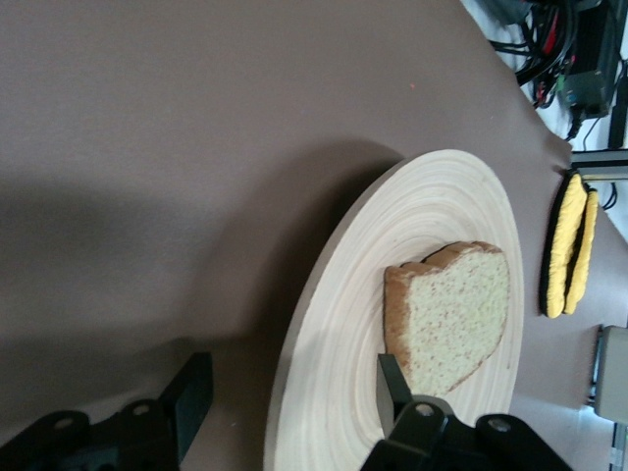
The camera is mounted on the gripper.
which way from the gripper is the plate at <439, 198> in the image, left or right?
Right.

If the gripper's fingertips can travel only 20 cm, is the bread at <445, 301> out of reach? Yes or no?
No.

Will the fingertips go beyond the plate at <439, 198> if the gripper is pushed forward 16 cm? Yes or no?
Yes.

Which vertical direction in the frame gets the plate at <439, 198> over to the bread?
Down.

